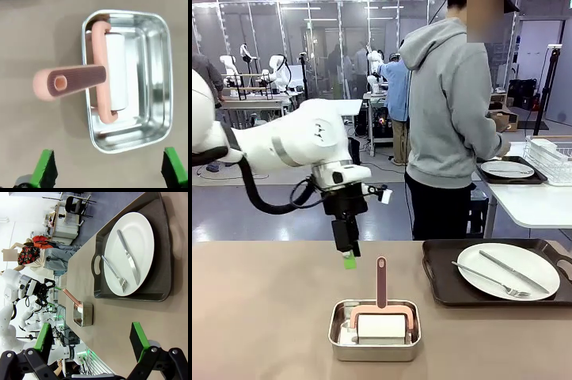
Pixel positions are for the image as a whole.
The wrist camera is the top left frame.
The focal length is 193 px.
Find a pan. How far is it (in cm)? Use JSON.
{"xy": [157, 76], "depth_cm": 29.7}
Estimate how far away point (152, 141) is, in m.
0.273
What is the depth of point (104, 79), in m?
0.229
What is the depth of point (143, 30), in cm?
29.4
